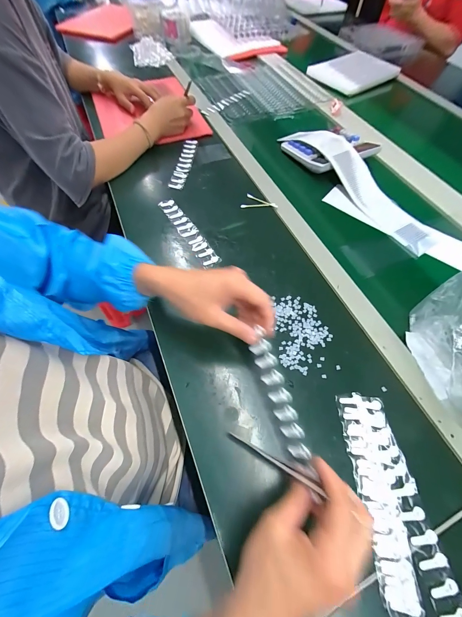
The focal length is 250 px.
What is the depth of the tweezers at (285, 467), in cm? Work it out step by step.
Opposite edges: (229, 432), (326, 498)
Physical span across the line of sight ≈ 12.5 cm
Apparent span = sqrt((326 - 229)^2 + (498 - 432)^2) = 117 px
Distance = focal length * physical span / apparent span = 250 * 12.5 / 117 = 26.7 cm
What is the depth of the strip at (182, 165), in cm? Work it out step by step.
Opposite edges: (193, 140), (174, 189)
Physical span across the line of sight ≈ 12.7 cm
Apparent span = sqrt((193 - 174)^2 + (189 - 140)^2) = 53 px
Distance = focal length * physical span / apparent span = 250 * 12.7 / 53 = 59.9 cm
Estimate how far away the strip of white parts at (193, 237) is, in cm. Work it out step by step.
Opposite edges: (161, 201), (212, 267)
Physical span across the line of sight ≈ 16.2 cm
Apparent span = sqrt((212 - 161)^2 + (267 - 201)^2) = 83 px
Distance = focal length * physical span / apparent span = 250 * 16.2 / 83 = 48.8 cm
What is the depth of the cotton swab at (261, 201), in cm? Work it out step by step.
Opposite edges: (246, 196), (277, 207)
Physical span across the line of sight ≈ 7.0 cm
Apparent span = sqrt((277 - 246)^2 + (207 - 196)^2) = 33 px
Distance = focal length * physical span / apparent span = 250 * 7.0 / 33 = 53.0 cm
